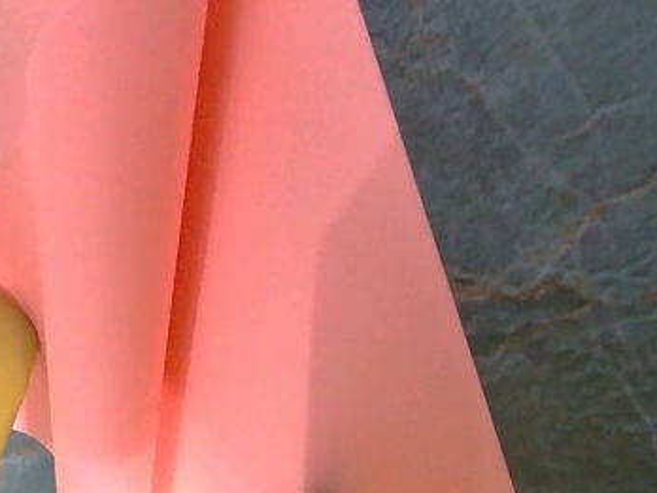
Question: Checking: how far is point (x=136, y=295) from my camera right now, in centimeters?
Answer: Approximately 10.0 cm.

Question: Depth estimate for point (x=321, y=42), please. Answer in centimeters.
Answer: Approximately 7.5 cm.

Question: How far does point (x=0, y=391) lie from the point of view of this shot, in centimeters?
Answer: Approximately 11.1 cm.

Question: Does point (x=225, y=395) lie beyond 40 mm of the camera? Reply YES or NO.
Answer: YES.

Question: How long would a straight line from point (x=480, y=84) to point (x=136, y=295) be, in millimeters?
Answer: Approximately 56 mm.

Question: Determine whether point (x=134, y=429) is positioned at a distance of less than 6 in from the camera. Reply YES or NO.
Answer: YES.

